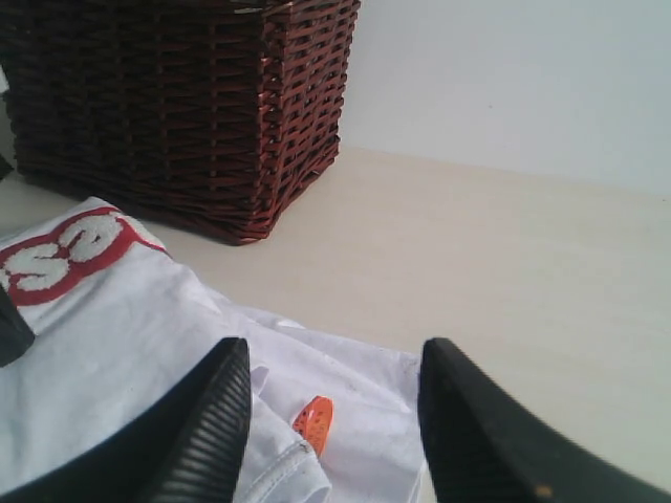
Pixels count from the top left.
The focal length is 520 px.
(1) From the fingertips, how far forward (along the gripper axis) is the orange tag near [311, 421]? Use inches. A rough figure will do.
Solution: It's 6 in.
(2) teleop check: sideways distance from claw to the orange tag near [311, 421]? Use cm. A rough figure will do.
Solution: It comes to 1 cm to the left.
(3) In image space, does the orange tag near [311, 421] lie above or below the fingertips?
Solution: The orange tag near [311, 421] appears below the fingertips in the shot.
